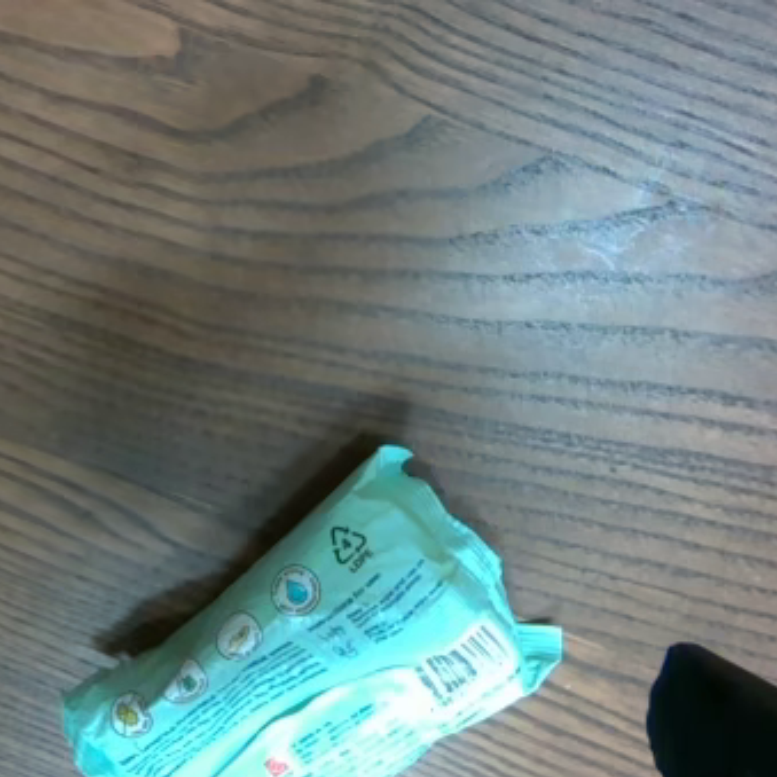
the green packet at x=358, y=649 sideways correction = Right 1.9 centimeters
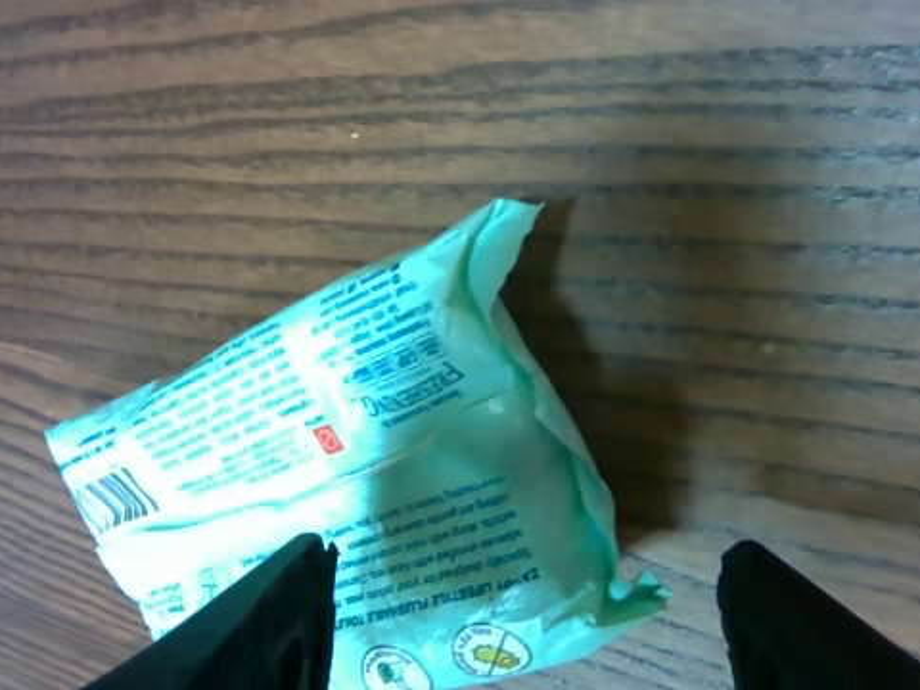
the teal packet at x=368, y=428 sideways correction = Left 2.8 centimeters
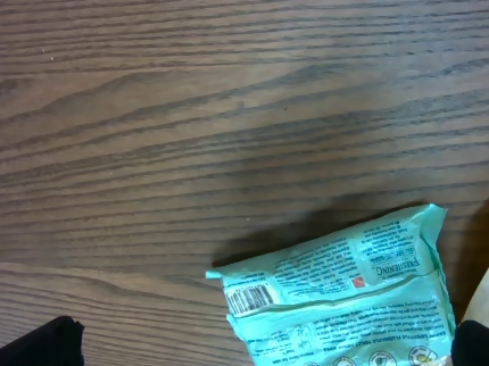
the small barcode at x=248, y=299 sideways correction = Left 1.5 centimeters
